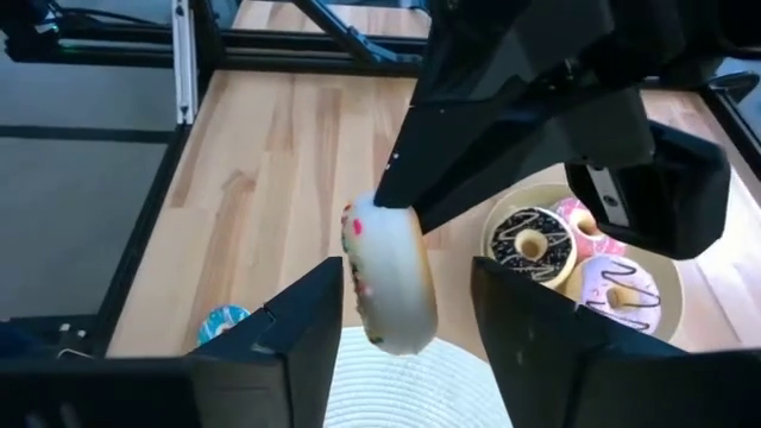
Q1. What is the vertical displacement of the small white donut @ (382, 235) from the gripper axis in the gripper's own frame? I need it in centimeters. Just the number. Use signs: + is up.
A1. +1.7

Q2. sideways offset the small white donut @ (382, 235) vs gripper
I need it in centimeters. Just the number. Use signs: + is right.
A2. -1.0

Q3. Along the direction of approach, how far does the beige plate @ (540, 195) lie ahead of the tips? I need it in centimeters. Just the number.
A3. 32.0

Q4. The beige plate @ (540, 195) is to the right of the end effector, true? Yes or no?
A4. yes

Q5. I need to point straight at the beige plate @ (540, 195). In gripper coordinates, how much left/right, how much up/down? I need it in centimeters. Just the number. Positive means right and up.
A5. (+17.1, -8.0)

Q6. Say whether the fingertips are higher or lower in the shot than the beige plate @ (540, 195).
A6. lower

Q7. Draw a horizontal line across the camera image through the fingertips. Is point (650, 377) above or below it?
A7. below

